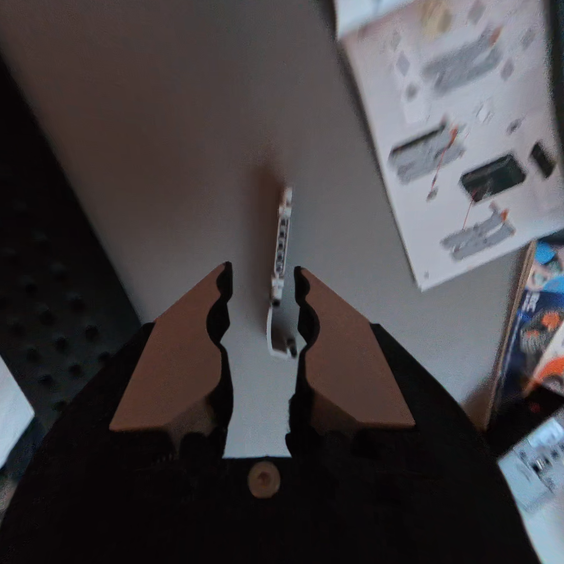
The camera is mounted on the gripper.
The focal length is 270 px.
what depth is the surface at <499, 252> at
The depth is 22.2 cm.
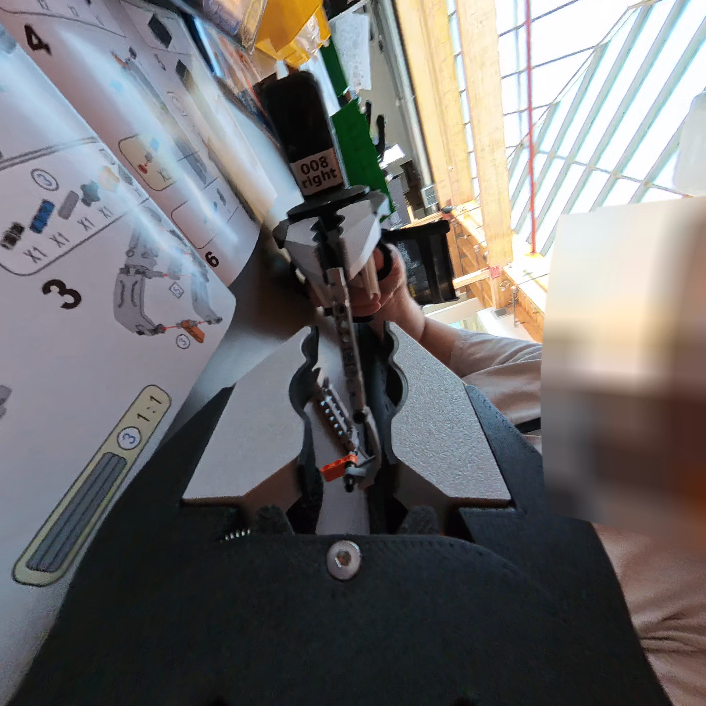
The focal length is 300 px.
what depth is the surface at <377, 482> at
The depth is 26.8 cm.
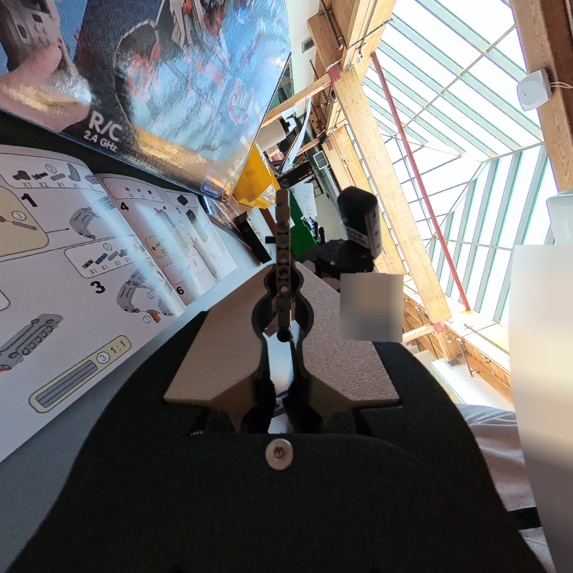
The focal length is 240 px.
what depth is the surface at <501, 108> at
The depth is 473.8 cm.
